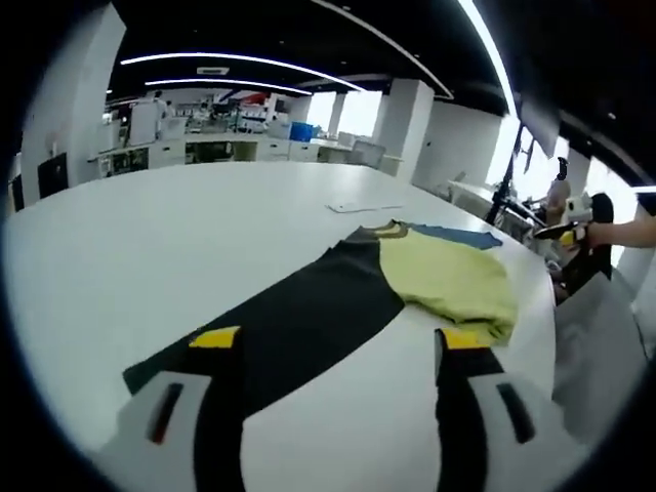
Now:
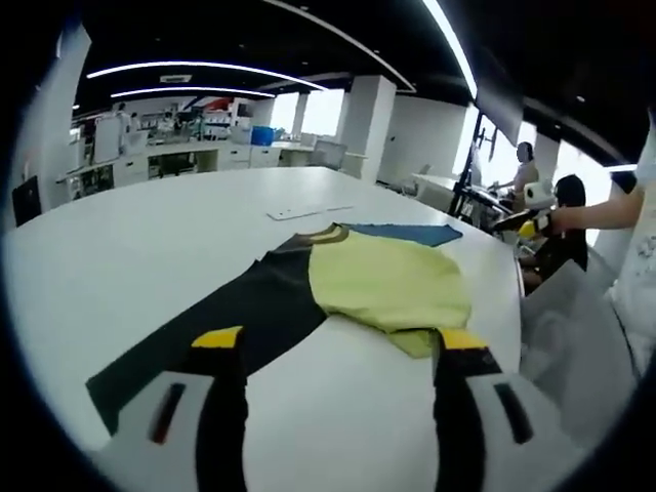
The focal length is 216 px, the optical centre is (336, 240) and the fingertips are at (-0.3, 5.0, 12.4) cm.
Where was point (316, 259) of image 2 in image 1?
[385, 252]
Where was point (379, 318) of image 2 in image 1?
[452, 307]
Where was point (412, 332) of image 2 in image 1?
[476, 323]
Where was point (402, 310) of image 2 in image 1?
[468, 302]
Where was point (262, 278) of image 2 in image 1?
[337, 265]
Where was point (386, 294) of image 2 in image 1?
[451, 288]
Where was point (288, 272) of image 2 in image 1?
[362, 261]
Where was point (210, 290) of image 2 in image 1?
[280, 277]
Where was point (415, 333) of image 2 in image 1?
[479, 324]
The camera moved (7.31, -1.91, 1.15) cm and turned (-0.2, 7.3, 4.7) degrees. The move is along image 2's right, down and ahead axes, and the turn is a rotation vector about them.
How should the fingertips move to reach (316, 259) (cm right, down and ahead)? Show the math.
In image 1: (385, 252)
Lens distortion: small
With the camera's turn undone = (385, 252) rotated by (0.2, -7.3, -4.7) degrees = (358, 248)
Disparity in x = 358 - 316 = 42 px
Pixels from centre = 358 - 336 = 22 px
Depth = (focal length * move right - pixels from centre * move ahead) / disparity = (216 * 7.31 - 22 * 1.15) / 42 = (1578.96 - 25.3) / 42 = 1553.66 / 42 = 37.0 cm
Right of the camera: about -3.5 cm
Down from the camera: about 3.4 cm
Offset = (right, down, depth) - fingertips = (-3.5, 3.4, 37.0) - (-0.3, 5.0, 12.4) = (-3.2, -1.6, 24.6) cm
Between the fingers? no
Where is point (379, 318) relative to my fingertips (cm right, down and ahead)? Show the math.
In image 1: (452, 307)
Lens distortion: too large to triangulate
Depth by eye: about 25.6 cm
Right of the camera: about 5.4 cm
Down from the camera: about 9.8 cm
Offset = (right, down, depth) - fingertips = (5.4, 9.8, 25.6) - (-0.3, 5.0, 12.4) = (5.7, 4.8, 13.2) cm
Between the fingers? no
